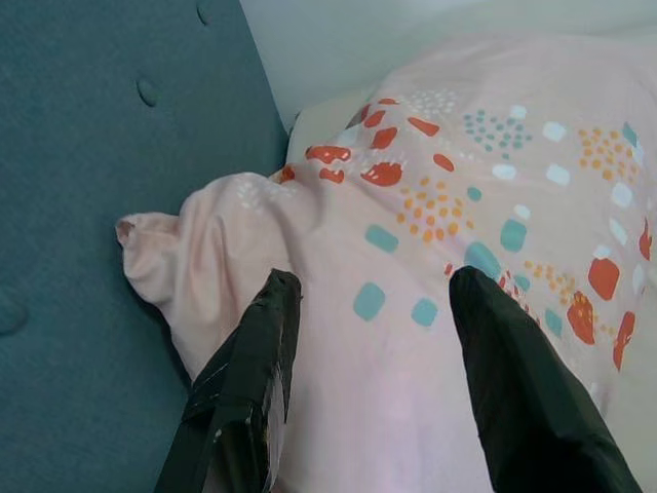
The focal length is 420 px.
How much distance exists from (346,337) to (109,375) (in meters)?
0.137

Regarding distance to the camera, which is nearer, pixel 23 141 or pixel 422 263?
pixel 23 141

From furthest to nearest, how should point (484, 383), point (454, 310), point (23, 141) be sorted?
point (23, 141) > point (454, 310) > point (484, 383)

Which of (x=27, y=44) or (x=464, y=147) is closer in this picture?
(x=27, y=44)

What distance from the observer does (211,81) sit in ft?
1.587

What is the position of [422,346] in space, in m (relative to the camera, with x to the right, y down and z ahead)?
(0.054, 0.061, 0.256)

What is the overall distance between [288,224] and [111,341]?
13.0 cm

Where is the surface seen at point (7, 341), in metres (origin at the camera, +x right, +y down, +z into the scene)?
(-0.141, 0.041, 0.180)

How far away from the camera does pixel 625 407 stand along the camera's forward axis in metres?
0.360

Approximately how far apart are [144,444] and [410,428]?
16.0cm

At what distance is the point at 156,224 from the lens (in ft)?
0.912

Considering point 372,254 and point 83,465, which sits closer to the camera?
point 83,465

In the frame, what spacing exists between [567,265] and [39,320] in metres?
0.328

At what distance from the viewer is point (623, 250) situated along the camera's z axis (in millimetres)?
331

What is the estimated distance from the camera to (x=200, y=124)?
0.424 m

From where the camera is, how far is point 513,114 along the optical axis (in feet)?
1.273

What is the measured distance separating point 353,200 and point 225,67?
0.341 metres

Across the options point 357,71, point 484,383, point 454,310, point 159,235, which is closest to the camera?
point 484,383

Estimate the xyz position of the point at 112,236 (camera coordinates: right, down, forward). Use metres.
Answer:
(-0.138, -0.006, 0.259)

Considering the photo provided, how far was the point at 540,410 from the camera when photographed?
0.211 feet

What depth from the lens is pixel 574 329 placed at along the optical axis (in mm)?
286

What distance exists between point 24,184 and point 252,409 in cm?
20.3

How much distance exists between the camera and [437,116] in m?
0.396
